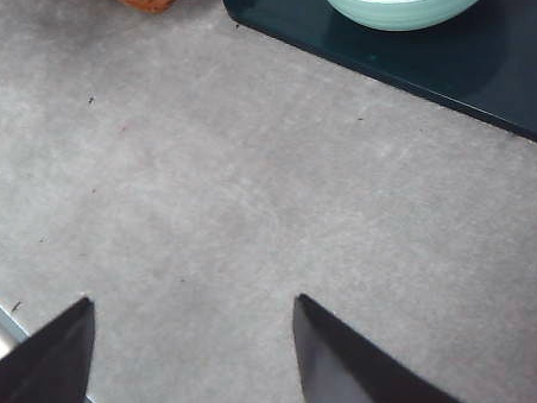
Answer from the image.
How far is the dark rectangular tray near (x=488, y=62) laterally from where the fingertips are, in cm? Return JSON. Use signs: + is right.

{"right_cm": 16.8}

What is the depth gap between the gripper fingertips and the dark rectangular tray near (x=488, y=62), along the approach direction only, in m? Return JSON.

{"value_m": 0.205}

